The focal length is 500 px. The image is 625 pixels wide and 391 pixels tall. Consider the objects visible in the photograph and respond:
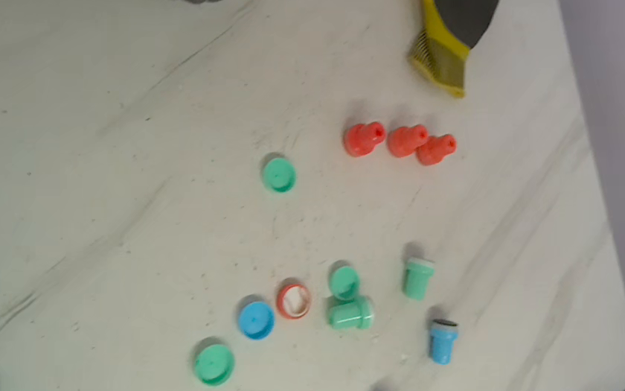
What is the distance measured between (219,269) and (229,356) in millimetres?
59

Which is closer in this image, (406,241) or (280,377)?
(280,377)

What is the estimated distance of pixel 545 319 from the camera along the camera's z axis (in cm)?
55.0

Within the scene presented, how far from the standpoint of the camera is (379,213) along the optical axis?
0.459 m

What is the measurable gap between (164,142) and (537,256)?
42.3cm

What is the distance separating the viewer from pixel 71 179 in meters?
0.350

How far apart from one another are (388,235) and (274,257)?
115mm

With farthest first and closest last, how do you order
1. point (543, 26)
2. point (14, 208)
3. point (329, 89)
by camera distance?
point (543, 26), point (329, 89), point (14, 208)

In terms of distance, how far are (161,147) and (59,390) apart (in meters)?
0.156

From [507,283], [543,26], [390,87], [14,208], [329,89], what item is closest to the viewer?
[14,208]

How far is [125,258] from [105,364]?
63 mm

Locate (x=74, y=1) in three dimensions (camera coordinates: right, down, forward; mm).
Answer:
(-151, -119, 368)

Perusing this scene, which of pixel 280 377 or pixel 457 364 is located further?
pixel 457 364

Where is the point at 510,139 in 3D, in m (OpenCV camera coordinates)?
(0.238, -0.063, 0.568)

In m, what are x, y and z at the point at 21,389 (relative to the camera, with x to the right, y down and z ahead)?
(-0.162, 0.105, 0.321)

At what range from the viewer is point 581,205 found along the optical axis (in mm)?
620

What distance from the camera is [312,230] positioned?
1.393 feet

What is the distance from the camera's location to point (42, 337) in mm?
330

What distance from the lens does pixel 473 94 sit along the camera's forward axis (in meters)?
0.546

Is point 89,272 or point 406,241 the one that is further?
point 406,241

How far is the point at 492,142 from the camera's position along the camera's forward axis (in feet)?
1.805

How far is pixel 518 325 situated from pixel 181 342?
35.8 cm

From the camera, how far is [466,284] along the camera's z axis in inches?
19.61
